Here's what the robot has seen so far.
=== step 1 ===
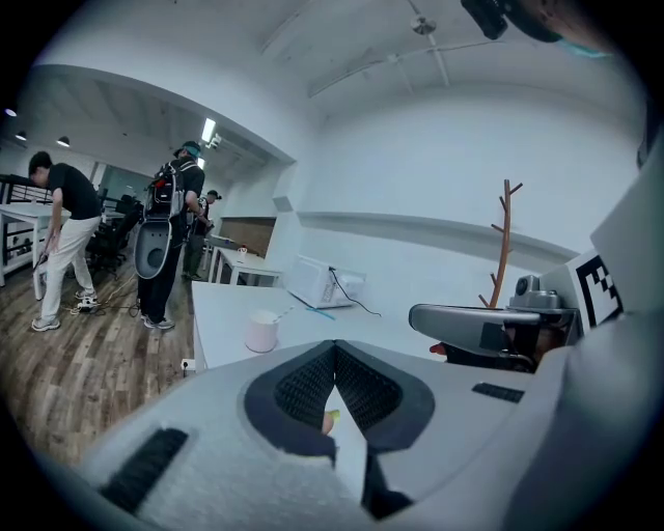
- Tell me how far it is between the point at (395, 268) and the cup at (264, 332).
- around 105.0 centimetres
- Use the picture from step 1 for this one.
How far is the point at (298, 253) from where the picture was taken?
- around 189.8 centimetres
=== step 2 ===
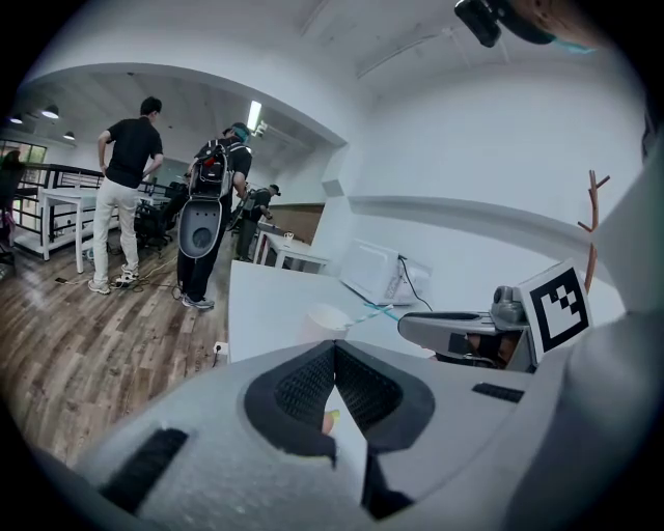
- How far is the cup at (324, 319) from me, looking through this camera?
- around 25.4 centimetres
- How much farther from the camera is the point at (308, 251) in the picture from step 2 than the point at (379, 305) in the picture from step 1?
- 45.5 centimetres
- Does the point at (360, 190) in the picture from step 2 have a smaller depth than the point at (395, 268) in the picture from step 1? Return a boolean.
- false
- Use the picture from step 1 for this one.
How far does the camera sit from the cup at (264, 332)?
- around 35.9 centimetres
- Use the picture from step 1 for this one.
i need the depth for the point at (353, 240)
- around 144.0 centimetres
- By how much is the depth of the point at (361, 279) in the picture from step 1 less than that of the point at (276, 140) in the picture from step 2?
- 205.7 centimetres
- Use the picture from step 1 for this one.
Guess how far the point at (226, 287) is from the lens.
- around 69.6 centimetres
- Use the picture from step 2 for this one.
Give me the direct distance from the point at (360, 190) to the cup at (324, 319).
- around 159.8 centimetres
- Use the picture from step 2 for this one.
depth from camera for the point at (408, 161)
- around 113.5 centimetres
